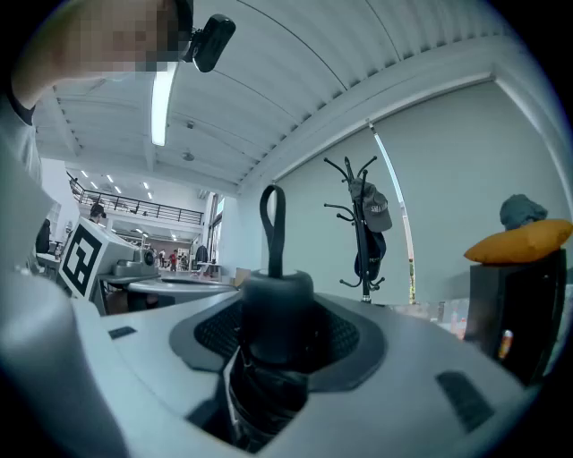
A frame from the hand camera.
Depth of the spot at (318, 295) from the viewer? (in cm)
roughly 8.1 cm
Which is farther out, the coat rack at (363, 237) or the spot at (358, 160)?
the spot at (358, 160)
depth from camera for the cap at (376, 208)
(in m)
roughly 0.518 m
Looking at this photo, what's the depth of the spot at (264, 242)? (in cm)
roughly 207.0 cm
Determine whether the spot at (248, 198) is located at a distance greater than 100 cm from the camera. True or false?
true
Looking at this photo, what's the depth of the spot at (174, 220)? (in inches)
roughly 136.3 in
